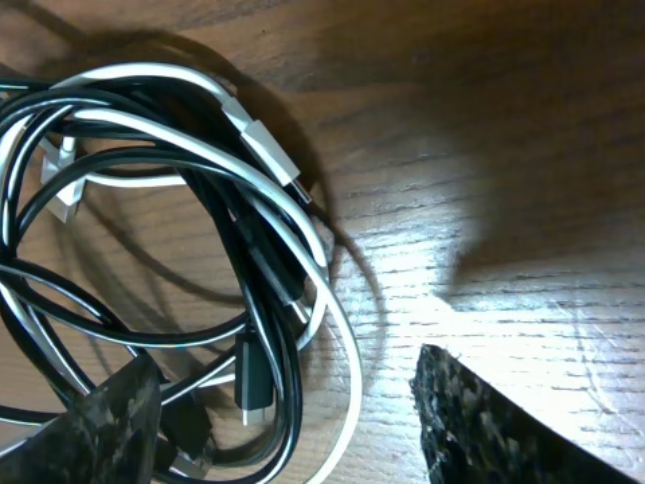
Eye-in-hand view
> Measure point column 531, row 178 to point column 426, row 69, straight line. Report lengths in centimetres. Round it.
Estimated: 3 centimetres.
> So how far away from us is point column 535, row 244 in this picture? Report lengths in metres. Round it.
The depth is 0.10 metres.
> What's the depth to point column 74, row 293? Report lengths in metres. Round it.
Roughly 0.13 metres from the viewpoint.
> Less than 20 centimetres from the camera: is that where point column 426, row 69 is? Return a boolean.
True
